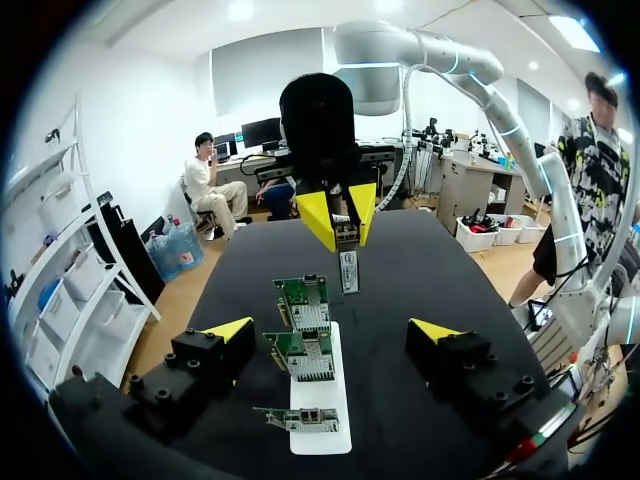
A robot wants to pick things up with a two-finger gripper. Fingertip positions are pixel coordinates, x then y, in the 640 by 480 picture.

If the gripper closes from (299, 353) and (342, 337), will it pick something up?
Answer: No

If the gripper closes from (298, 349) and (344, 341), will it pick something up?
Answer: No

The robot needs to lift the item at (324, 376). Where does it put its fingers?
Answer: [[263, 350], [338, 344]]

